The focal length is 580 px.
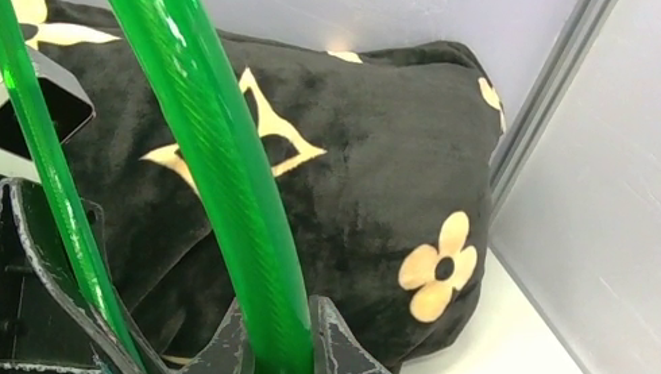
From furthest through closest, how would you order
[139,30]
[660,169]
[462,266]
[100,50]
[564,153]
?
[564,153]
[660,169]
[462,266]
[100,50]
[139,30]

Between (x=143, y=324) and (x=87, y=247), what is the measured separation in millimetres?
269

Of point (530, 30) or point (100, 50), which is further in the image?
point (530, 30)

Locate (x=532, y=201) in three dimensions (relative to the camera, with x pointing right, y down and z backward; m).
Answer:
(0.283, 0.023, -0.842)

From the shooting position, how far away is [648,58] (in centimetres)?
69.2

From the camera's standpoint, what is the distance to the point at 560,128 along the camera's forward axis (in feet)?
2.627

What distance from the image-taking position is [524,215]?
85.5 centimetres

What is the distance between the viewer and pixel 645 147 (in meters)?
0.689

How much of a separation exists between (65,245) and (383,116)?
1.215 ft

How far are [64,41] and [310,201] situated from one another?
245 millimetres

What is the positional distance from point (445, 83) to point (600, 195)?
0.859 feet

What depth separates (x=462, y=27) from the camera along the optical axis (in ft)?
2.361

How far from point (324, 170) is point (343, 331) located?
1.313ft

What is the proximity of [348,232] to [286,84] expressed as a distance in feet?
0.472

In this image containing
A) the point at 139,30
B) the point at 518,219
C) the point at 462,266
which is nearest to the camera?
the point at 139,30

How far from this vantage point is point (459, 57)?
0.710 metres

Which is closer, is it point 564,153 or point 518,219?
point 564,153

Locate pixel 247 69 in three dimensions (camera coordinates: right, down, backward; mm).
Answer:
(-74, -103, -523)

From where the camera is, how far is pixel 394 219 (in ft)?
1.785

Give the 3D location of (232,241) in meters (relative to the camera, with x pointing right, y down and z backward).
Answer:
(-0.015, 0.009, -0.091)

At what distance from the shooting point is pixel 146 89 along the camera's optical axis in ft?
1.560

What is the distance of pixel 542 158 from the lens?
82.4 cm

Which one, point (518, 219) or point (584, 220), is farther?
point (518, 219)
